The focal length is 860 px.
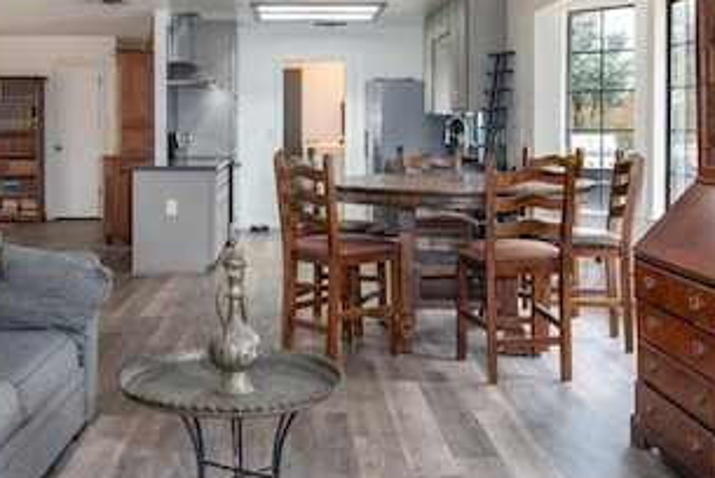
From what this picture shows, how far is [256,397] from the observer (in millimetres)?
2254

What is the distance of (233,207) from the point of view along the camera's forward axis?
885 centimetres

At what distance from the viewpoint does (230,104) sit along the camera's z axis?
845 cm

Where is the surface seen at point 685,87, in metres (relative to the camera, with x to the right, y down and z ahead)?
(1.98, -0.92, 5.25)

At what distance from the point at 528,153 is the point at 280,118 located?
399 centimetres

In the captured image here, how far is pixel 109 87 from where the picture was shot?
33.2 feet

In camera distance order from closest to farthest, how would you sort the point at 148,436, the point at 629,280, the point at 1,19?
1. the point at 148,436
2. the point at 629,280
3. the point at 1,19

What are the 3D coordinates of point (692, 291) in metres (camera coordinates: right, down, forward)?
(1.04, 0.16, 2.77)

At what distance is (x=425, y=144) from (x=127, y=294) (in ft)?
12.1

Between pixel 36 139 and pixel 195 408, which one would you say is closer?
pixel 195 408

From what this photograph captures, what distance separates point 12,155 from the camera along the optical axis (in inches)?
394

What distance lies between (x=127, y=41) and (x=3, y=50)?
153cm

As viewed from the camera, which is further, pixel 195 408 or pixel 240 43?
pixel 240 43

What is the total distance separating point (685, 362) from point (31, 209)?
28.7ft

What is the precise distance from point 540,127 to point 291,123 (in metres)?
5.00

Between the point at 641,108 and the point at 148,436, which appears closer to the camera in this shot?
the point at 148,436

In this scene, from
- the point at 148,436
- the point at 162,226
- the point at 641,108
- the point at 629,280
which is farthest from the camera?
the point at 162,226

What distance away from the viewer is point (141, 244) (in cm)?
676

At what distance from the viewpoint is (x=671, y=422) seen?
298 centimetres

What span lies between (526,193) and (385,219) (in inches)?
71.1

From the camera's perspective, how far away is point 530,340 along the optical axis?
4.06 m

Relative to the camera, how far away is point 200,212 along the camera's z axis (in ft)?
22.2

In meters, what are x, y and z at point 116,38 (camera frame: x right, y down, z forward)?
(-2.92, -2.42, 10.06)
